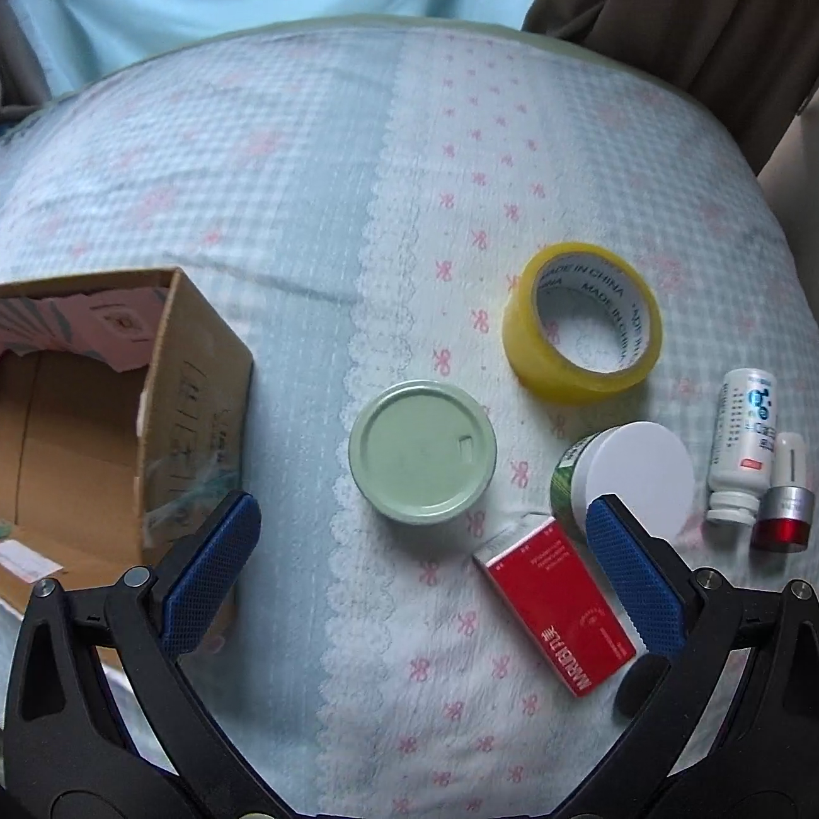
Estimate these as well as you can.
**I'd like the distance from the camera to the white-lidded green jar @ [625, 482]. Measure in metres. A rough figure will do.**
0.16m.

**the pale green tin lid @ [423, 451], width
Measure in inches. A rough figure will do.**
3in.

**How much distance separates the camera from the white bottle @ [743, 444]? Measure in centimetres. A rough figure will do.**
19cm.

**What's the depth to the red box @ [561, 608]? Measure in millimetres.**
157mm.

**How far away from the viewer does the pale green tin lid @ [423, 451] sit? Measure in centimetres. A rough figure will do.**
18cm.

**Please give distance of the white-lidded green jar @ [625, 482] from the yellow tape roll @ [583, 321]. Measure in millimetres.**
120mm.

